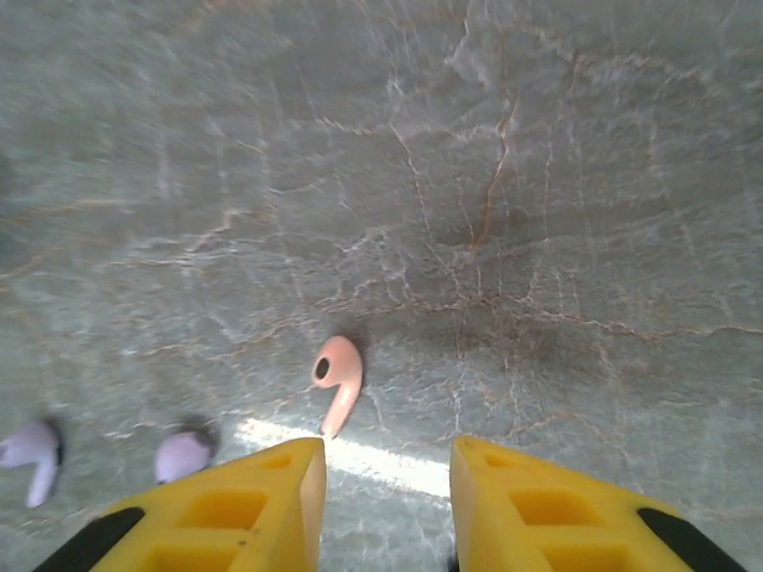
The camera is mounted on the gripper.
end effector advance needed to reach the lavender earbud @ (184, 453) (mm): 41
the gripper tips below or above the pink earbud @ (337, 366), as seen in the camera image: below
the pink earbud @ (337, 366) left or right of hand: left
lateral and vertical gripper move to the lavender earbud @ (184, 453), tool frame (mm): 65 left; 42 down
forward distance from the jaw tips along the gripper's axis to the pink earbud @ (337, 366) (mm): 39
